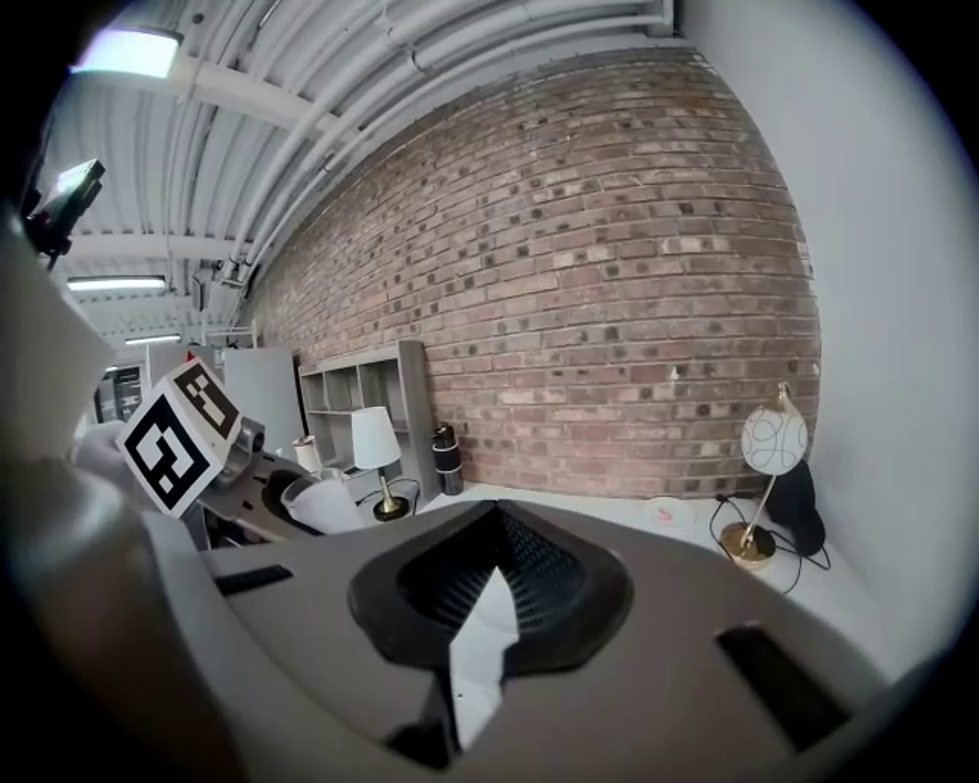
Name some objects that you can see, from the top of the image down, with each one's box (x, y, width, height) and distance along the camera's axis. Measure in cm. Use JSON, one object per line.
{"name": "grey cubby shelf", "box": [298, 341, 143, 161], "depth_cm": 96.1}
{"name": "white table lamp", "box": [352, 407, 58, 114], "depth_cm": 66.1}
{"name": "black bottle", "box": [431, 422, 32, 73], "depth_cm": 77.0}
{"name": "black cap", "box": [431, 422, 25, 26], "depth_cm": 77.7}
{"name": "white plate", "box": [646, 497, 50, 34], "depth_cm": 53.0}

